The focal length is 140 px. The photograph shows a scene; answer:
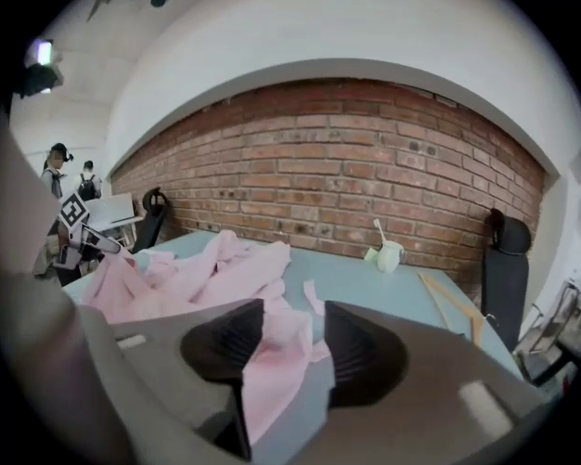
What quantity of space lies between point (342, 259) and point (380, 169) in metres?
0.35

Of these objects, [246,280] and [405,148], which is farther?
[405,148]

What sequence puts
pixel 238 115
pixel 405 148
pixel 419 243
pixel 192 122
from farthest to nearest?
pixel 192 122 → pixel 238 115 → pixel 419 243 → pixel 405 148

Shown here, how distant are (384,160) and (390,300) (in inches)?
17.09

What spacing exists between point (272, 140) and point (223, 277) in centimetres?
50.8

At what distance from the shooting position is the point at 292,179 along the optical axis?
19.90 inches

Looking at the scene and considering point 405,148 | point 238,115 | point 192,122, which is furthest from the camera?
point 192,122

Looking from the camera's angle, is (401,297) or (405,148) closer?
(401,297)

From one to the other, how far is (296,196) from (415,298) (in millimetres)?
503

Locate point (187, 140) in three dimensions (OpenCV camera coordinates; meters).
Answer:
(-0.607, -0.534, 0.620)

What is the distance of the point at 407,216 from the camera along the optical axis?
40.7cm

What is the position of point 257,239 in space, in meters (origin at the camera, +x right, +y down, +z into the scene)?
(-0.149, 0.034, 0.624)

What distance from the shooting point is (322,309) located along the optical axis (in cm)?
25.9

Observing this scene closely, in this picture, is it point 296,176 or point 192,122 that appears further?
point 192,122

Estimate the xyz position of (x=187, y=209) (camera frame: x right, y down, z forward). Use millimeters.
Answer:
(-632, -140, 738)

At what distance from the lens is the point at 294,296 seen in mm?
310

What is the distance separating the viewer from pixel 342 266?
0.44 m

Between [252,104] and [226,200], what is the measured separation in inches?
17.81

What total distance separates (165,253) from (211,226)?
12.00 inches

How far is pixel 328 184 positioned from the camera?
0.47 m

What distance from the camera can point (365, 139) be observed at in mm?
390

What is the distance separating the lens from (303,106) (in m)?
0.41

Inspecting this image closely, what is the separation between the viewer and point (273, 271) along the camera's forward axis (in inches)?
13.45
